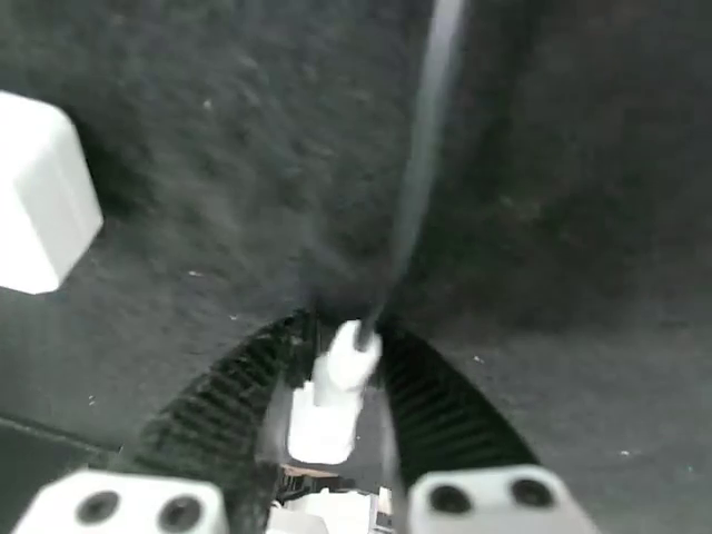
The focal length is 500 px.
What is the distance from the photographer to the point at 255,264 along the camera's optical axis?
0.108 meters

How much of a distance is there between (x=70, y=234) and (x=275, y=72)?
0.154 ft

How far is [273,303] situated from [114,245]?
3.7 centimetres

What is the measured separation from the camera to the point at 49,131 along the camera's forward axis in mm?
80

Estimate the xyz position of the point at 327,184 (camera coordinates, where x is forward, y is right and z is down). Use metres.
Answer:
(0.088, -0.004, -0.014)

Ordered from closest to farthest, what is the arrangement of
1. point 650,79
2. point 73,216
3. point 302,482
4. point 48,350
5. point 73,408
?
point 650,79 → point 73,216 → point 48,350 → point 73,408 → point 302,482

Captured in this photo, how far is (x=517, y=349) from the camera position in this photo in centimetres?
11.7

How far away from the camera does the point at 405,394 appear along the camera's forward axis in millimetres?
102

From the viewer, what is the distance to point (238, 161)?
0.088 metres

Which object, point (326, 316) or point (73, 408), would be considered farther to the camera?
point (73, 408)

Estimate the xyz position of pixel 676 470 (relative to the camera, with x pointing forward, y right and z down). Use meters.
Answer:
(0.151, 0.098, 0.062)

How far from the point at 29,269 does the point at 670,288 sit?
0.371ft

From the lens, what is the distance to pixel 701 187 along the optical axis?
0.077 m

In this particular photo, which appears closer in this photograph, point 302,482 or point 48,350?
point 48,350

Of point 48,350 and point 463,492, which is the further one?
point 48,350

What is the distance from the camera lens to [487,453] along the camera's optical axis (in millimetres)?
85

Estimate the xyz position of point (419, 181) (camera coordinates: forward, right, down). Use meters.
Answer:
(0.085, 0.012, -0.013)

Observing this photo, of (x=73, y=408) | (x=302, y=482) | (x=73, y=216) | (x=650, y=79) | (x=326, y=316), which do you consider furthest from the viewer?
(x=302, y=482)

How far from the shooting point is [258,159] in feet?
0.284

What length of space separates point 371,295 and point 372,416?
0.066 m

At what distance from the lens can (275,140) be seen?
0.272 feet
